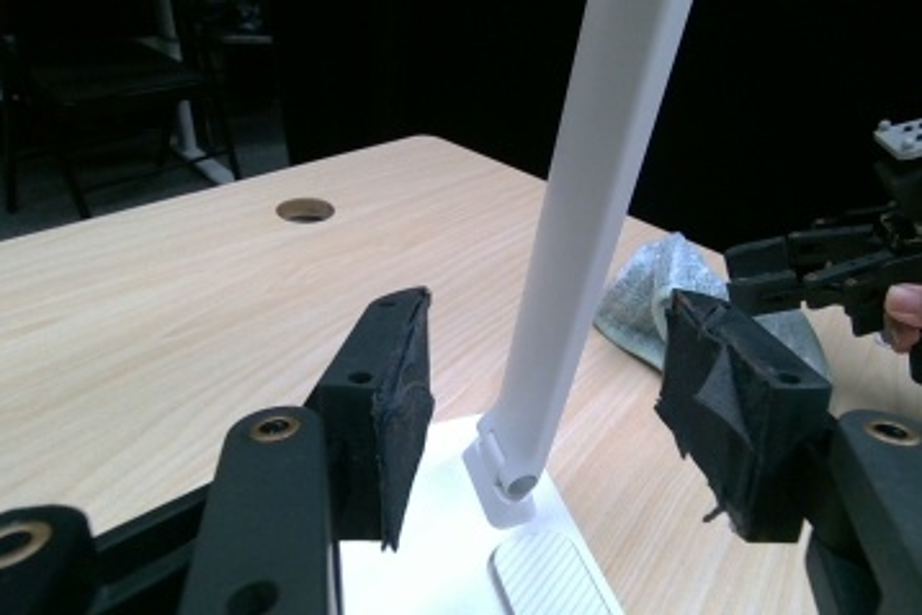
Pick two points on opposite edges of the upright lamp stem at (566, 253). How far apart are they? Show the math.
Actual size ≈ 2.9 cm
Endpoints: (533, 243), (609, 267)
Size in pixels = √((609 - 533)² + (267 - 243)²) = 80 px
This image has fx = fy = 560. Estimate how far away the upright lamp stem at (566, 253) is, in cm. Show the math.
Distance from the camera = focal length · actual size / size in pixels = 560 · 2.9 / 80 = 20.3 cm
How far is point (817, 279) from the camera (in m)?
0.32
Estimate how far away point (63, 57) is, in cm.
138.6
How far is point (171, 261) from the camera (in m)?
0.40
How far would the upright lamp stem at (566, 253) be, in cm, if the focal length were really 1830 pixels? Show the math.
Distance from the camera = focal length · actual size / size in pixels = 1830 · 2.9 / 80 = 66.3 cm
